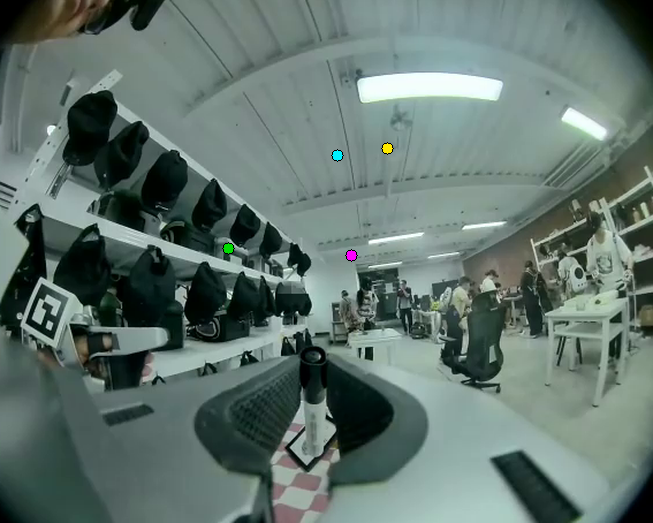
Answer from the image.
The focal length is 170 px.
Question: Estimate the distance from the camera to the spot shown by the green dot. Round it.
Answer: Estimated at 100 cm.

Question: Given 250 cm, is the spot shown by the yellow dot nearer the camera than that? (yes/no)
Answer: Yes

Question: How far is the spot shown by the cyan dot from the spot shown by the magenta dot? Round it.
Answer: About 328 cm, straight-line.

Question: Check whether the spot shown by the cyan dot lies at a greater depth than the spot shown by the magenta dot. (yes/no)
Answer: No

